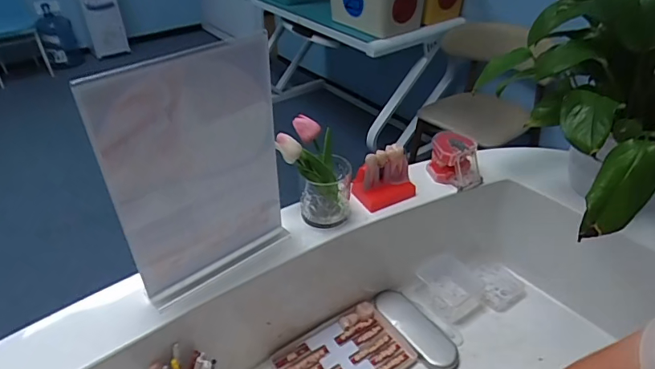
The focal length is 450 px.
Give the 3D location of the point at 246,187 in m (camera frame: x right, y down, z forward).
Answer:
(-0.111, 0.004, 0.616)

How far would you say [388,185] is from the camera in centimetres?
75.0

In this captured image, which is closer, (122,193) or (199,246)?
(122,193)

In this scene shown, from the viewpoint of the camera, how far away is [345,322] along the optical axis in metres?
0.776

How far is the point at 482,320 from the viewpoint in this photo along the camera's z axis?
0.800 metres

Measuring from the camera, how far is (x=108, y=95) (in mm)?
424

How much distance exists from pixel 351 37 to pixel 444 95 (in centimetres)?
58.1

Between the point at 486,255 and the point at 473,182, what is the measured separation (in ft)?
0.525

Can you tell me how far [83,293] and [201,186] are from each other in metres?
1.793

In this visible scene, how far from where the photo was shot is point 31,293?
1.978m

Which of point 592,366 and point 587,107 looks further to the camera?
point 587,107

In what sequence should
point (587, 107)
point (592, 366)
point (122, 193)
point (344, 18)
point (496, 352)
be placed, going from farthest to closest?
point (344, 18) > point (496, 352) > point (587, 107) > point (122, 193) > point (592, 366)

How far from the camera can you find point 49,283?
6.724 feet

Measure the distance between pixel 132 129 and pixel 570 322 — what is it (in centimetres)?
75.8

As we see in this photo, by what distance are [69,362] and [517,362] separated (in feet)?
2.098

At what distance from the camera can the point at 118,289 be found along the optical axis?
0.621 metres

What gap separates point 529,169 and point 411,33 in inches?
60.89

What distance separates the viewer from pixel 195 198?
22.55 inches

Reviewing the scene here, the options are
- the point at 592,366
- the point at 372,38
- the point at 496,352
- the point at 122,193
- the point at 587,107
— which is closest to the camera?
the point at 592,366

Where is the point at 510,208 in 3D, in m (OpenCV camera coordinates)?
(0.324, 0.043, 0.799)

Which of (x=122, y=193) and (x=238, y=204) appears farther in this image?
(x=238, y=204)

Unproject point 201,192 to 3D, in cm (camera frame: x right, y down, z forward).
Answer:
(-16.1, 1.1, 57.4)

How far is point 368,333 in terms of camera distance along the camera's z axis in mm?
773
